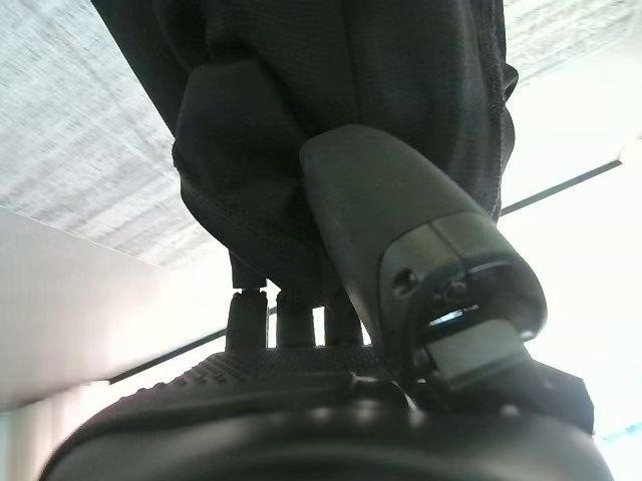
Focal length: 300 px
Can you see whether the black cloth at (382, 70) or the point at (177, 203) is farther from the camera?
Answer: point at (177, 203)
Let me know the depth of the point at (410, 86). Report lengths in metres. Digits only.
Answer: 0.085
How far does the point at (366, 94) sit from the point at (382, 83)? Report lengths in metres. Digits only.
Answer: 0.005
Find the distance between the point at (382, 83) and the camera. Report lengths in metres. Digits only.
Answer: 0.084
